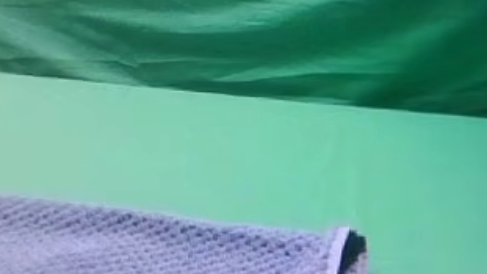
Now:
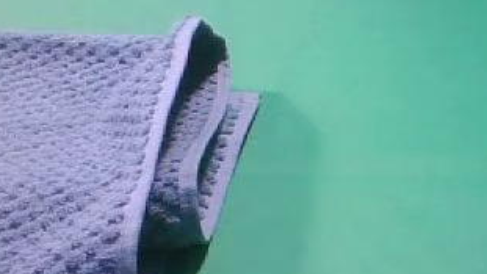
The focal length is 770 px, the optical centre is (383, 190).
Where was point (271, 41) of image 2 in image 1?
[400, 227]
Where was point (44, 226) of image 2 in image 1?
out of view
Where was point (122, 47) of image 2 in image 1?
[288, 242]
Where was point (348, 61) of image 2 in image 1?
[463, 252]
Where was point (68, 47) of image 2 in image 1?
[247, 239]
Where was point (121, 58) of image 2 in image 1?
[286, 251]
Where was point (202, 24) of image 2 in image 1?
[351, 232]
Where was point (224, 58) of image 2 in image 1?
[363, 251]
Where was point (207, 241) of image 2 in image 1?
out of view
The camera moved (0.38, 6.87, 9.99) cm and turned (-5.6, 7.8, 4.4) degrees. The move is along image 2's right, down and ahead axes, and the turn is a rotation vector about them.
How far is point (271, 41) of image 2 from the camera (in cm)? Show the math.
In image 1: (400, 227)
Lens distortion: small
Without the rotation = (400, 227) rotated by (5.6, -7.8, -4.4) degrees = (295, 154)
Parallax in y = 154 - 41 = 113 px
Pixels from centre = 154 - 190 = -36 px
Depth = (focal length × move down - pixels from centre × move ahead) / parallax = (770 × 6.87 - (-36) × 9.99) / 113 = (5289.9 - (-359.64)) / 113 = 5649.54 / 113 = 50.0 cm
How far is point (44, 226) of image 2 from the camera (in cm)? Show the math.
In image 1: out of view, so can't triangulate
Depth ≈ 29.9 cm
